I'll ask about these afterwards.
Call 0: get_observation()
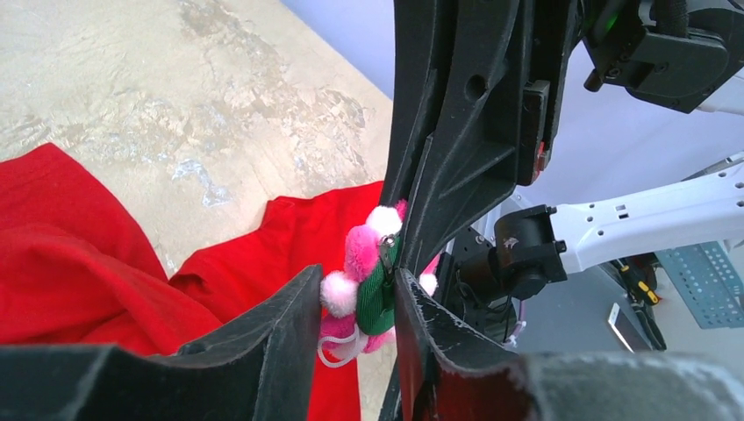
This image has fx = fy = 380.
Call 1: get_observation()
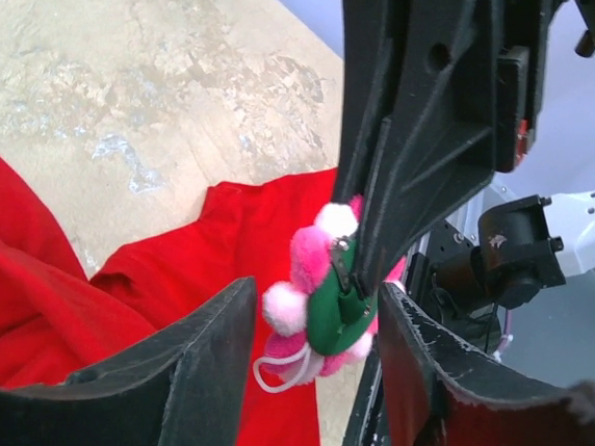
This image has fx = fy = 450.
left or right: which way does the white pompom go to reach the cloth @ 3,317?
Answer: left
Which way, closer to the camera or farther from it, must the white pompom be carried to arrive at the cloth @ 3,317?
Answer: farther
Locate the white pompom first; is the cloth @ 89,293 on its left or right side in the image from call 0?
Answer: left
